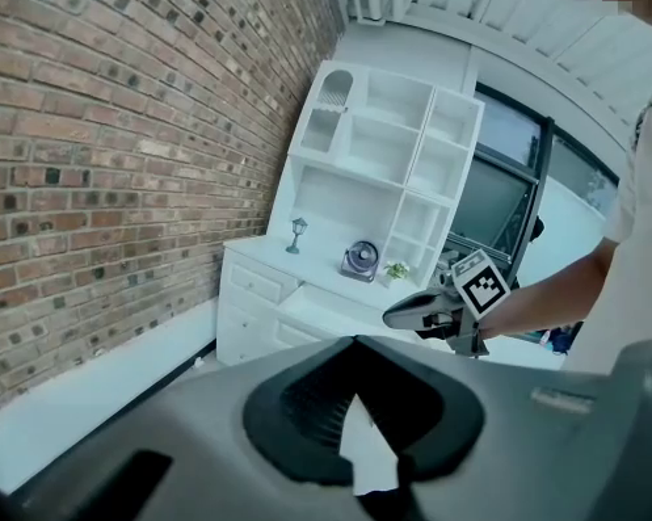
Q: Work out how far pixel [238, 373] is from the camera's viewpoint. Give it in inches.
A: 2.9 inches
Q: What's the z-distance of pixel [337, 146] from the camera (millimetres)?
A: 970 millimetres
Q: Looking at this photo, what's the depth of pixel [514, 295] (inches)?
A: 8.6 inches
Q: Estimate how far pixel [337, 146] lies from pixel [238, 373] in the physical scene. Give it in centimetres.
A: 112.0 centimetres
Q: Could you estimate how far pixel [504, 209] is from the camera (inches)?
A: 53.0 inches
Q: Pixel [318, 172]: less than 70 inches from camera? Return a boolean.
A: true
